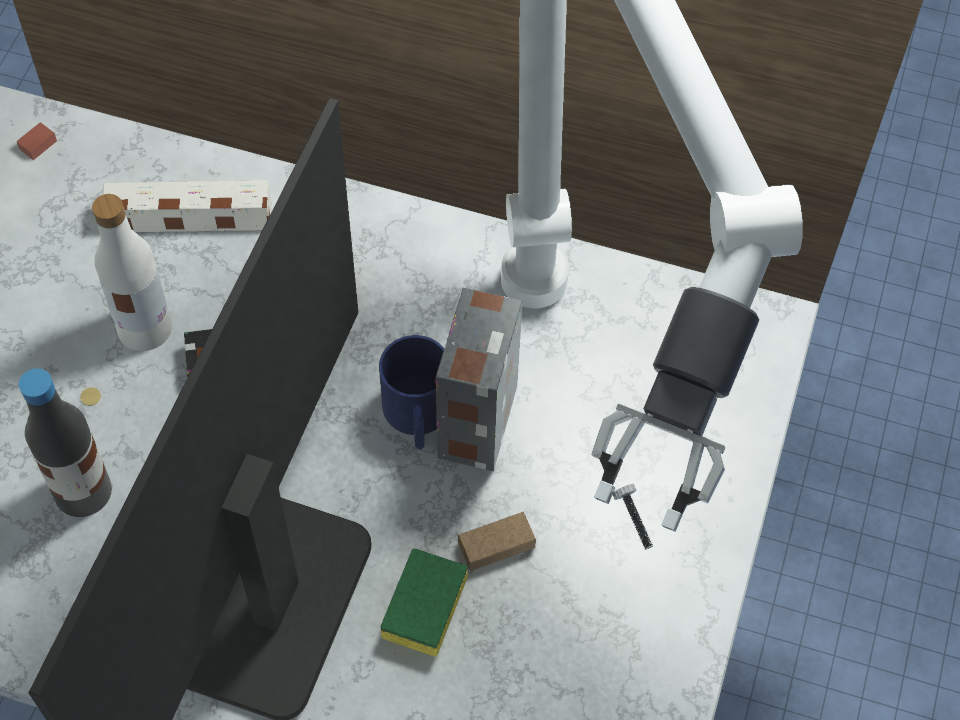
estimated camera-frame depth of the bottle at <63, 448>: 1.63 m
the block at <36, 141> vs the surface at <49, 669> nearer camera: the surface at <49, 669>
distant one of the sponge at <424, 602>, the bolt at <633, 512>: the sponge
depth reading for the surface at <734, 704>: 2.45 m
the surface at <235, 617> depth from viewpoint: 1.69 m
